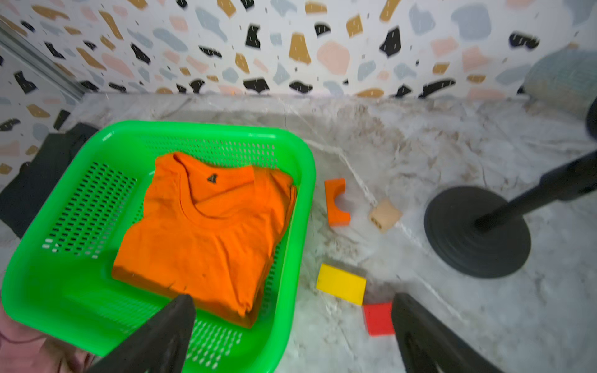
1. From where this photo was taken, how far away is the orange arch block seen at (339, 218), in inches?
About 11.2 inches.
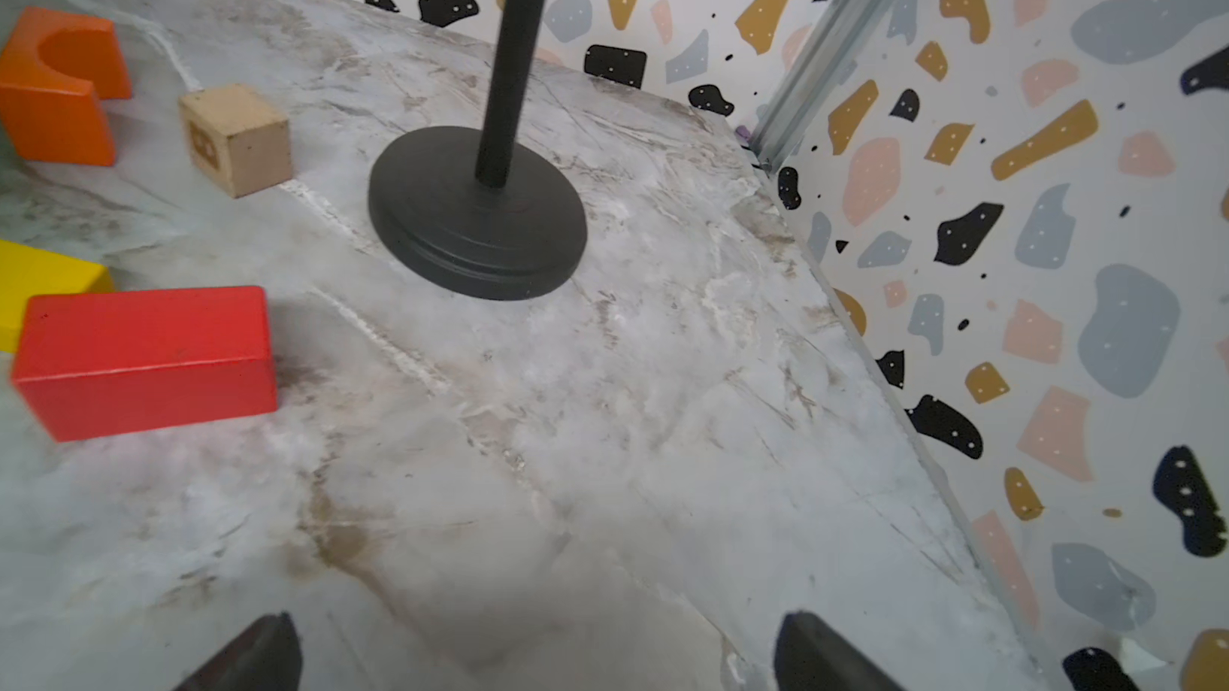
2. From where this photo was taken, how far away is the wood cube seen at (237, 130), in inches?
About 8.0 inches.
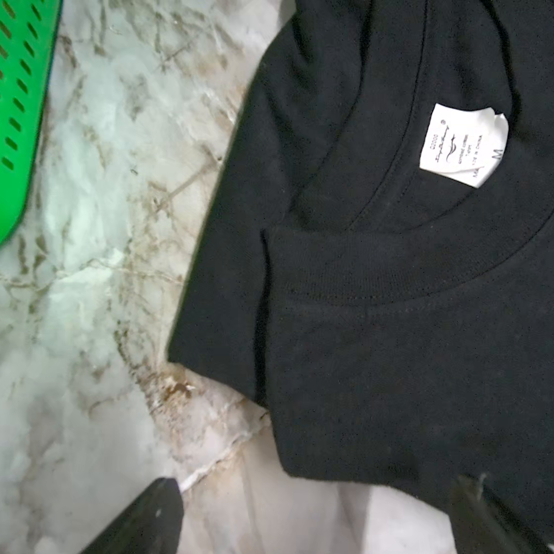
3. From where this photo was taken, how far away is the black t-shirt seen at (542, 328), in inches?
About 5.1 inches.
